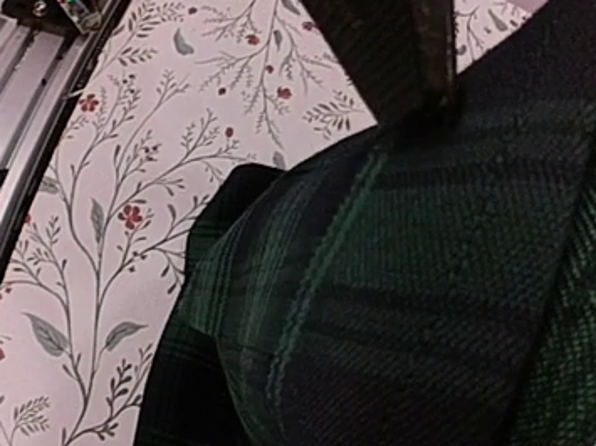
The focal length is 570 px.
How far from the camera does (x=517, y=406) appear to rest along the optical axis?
59 millimetres

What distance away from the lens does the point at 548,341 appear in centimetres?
6.0

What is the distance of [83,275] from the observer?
0.337 meters

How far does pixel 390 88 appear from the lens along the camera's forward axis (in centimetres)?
8.4

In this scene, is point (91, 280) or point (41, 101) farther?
point (41, 101)

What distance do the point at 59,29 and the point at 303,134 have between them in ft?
0.676

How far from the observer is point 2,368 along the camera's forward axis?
0.982ft

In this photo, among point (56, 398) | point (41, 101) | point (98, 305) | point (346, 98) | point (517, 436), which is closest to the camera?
point (517, 436)

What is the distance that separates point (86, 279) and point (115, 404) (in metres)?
0.078

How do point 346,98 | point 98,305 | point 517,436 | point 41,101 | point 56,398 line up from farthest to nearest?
1. point 346,98
2. point 41,101
3. point 98,305
4. point 56,398
5. point 517,436

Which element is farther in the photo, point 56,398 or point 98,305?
point 98,305

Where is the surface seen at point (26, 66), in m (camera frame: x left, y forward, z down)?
(0.203, 0.380, -0.113)

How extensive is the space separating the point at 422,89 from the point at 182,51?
383 millimetres

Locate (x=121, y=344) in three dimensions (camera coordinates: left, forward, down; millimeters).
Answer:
(106, 327, 72)

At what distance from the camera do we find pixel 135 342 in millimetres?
330

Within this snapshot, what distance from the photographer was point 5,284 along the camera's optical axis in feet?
1.047

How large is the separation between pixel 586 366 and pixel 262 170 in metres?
0.337

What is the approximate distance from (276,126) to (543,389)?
379 millimetres

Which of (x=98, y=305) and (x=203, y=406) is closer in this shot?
(x=203, y=406)

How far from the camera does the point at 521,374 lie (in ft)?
0.195

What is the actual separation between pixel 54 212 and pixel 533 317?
34.1 centimetres

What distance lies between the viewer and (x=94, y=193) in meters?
0.360

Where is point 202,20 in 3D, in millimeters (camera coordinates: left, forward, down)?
(81, 447, -164)
